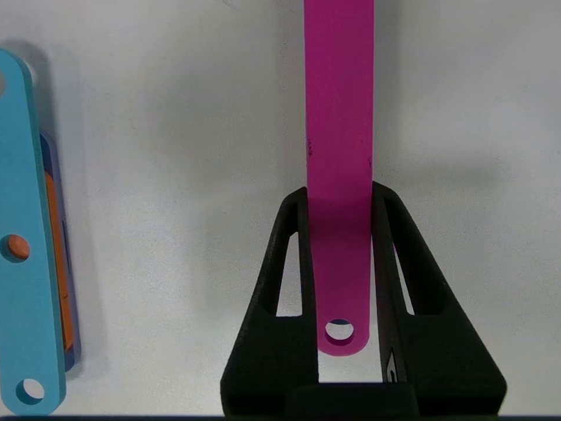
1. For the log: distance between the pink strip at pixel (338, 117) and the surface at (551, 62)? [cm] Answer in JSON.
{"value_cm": 7.2}
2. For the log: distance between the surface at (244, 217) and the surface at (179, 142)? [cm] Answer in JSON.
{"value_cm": 3.2}
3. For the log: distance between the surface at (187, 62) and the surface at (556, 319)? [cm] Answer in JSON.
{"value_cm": 15.4}
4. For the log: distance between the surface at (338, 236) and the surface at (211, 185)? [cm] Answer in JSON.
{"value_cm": 4.5}
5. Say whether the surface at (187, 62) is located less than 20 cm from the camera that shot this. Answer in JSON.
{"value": true}
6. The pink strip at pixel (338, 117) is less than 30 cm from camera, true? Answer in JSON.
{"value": true}
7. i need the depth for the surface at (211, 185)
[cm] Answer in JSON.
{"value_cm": 12.7}
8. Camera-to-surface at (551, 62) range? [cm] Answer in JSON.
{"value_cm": 11.3}
